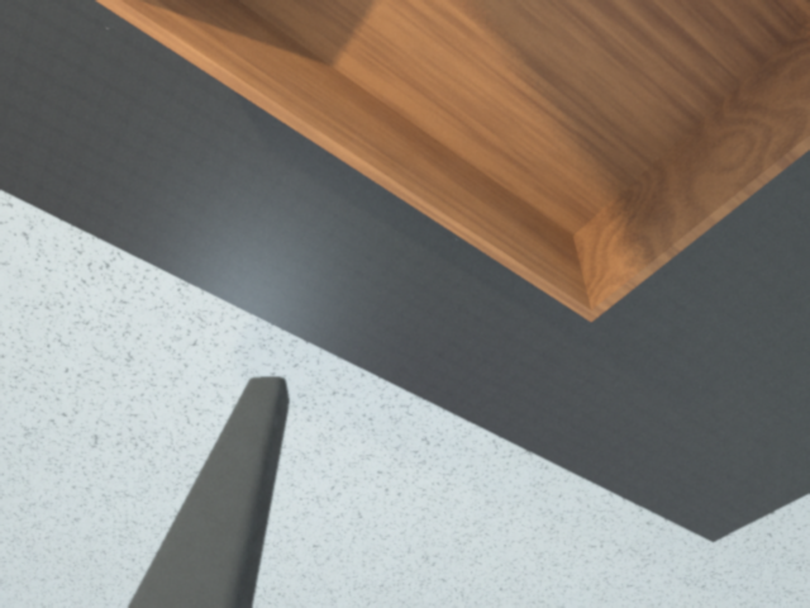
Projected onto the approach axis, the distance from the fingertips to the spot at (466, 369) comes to 28.5 cm.
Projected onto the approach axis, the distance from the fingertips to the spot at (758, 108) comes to 24.2 cm.
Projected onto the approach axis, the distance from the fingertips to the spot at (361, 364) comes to 28.9 cm.
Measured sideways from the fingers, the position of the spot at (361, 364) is 6.2 cm left.
